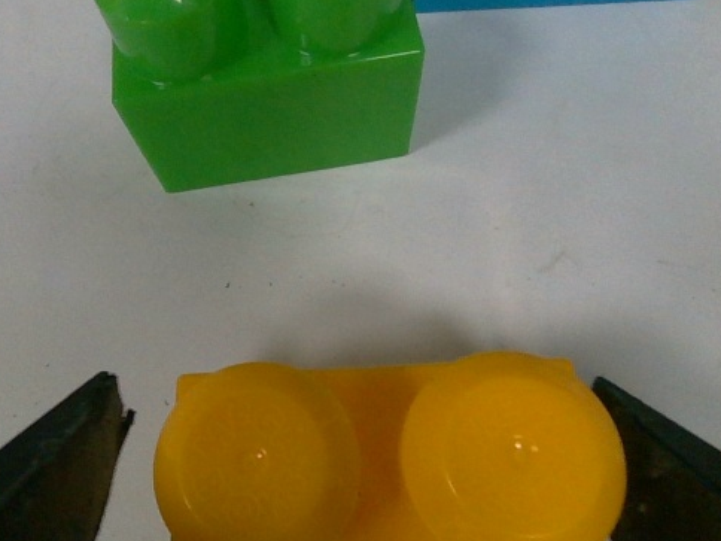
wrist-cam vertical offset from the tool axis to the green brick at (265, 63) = 4.7 cm up
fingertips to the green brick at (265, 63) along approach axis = 4.1 cm
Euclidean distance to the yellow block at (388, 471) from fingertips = 2.1 cm
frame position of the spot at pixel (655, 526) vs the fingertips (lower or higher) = lower
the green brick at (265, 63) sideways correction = 1.5 cm to the left
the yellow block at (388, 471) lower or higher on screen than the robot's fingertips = lower
